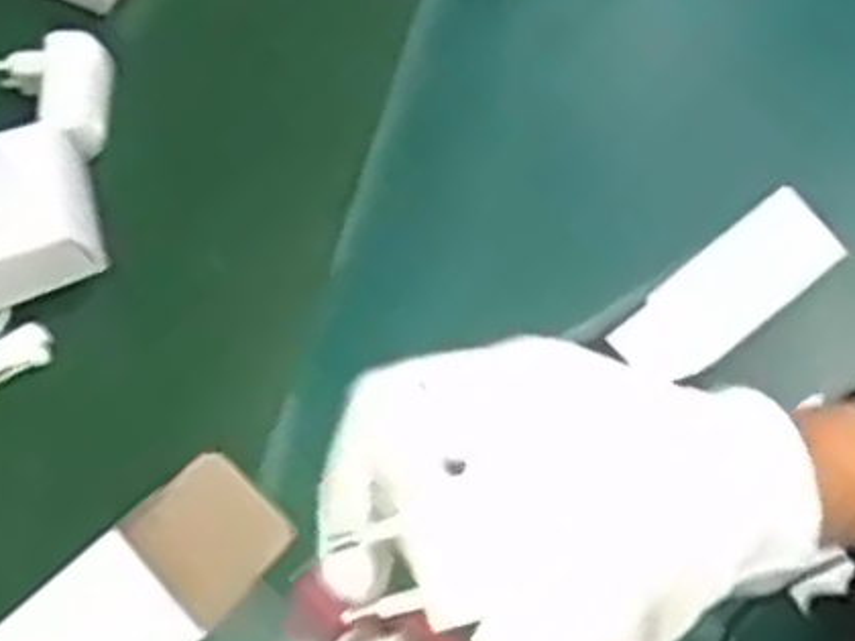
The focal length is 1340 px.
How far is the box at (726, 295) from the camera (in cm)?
60.7
